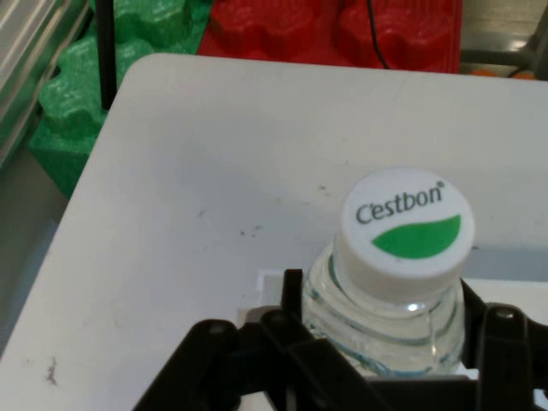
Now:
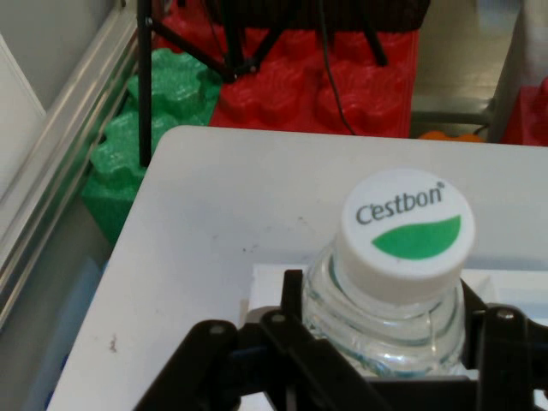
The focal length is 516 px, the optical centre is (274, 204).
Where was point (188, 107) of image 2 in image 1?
[169, 31]
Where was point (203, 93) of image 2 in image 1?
[188, 14]
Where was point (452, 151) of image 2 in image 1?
[534, 94]
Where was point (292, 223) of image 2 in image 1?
[310, 196]
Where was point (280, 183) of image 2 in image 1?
[292, 137]
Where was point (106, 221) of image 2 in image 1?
[65, 179]
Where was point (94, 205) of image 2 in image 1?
[48, 160]
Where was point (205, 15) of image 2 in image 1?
out of view
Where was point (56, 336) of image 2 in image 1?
[13, 316]
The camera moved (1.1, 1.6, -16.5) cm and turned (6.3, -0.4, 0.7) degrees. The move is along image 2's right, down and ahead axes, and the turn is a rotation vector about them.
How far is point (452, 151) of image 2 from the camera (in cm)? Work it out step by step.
Same point in image 1: (534, 94)
Lens distortion: small
With the camera's turn undone = (534, 94) rotated by (-6.3, 0.4, -0.7) degrees = (533, 149)
Shift in x = 533 - 452 = 81 px
Pixels from centre = 533 - 274 = 259 px
Depth = (focal length · move right - pixels from centre · move ahead) / shift = (516 · 1.1 - 259 · (-16.5)) / 81 = (567.6 - (-4273.5)) / 81 = 4841.1 / 81 = 59.8 cm
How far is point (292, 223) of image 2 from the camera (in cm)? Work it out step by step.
Same point in image 1: (310, 196)
Lens distortion: small
With the camera's turn undone = (310, 196) rotated by (-6.3, 0.4, -0.7) degrees = (314, 252)
Shift in y = 252 - 223 = 29 px
Pixels from centre = 252 - 204 = 48 px
Depth = (focal length · move down - pixels from centre · move ahead) / shift = (516 · 1.6 - 48 · (-16.5)) / 29 = (825.6 - (-792)) / 29 = 1617.6 / 29 = 55.8 cm
